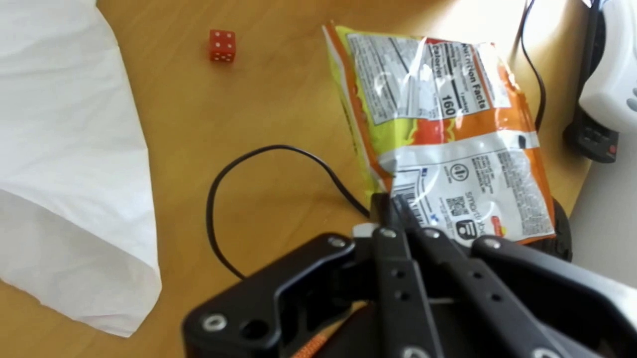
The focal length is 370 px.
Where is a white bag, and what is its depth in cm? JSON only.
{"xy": [78, 234], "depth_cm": 19.4}
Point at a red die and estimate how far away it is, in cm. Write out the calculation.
Position in the image: (222, 38)
Edge pixels: (210, 45), (235, 45)
Apparent span = 235 - 210 = 25 px
True span ≈ 1.5 cm
Depth = focal length * true span / apparent span = 370 * 1.5 / 25 = 22.2 cm
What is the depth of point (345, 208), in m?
0.267
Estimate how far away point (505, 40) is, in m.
0.342
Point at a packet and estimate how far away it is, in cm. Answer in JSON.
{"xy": [434, 100], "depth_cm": 17.6}
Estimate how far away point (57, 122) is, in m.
0.198
